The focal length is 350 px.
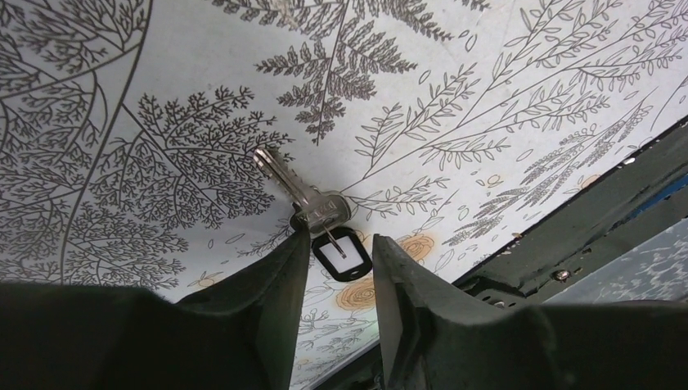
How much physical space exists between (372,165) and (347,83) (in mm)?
37

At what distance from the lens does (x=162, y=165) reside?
4.36 inches

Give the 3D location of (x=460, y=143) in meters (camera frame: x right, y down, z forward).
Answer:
(0.046, -0.020, 0.139)

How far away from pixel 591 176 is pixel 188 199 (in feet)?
0.633

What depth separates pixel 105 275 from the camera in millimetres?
140

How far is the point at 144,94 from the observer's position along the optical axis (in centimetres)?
9.4

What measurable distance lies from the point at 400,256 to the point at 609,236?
202 millimetres

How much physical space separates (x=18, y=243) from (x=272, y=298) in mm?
100

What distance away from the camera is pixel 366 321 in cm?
24.0

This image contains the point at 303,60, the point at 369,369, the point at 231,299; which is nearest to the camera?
the point at 231,299

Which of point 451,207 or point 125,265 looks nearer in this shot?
point 125,265

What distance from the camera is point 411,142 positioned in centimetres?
13.1

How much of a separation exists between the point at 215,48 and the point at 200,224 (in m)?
0.069

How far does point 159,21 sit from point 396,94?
6.9 cm

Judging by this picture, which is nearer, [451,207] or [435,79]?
[435,79]

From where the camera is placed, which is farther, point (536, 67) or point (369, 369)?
point (369, 369)

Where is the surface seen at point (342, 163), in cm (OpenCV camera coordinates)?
(-0.1, -1.2, 13.0)

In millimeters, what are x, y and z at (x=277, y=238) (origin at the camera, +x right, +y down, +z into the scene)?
(-28, 18, 151)

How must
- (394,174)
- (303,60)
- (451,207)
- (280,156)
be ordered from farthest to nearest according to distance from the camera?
1. (451,207)
2. (394,174)
3. (280,156)
4. (303,60)

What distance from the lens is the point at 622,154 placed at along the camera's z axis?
0.175m

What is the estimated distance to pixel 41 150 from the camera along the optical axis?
0.097 m

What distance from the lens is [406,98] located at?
117 mm

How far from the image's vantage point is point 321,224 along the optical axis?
15.1cm
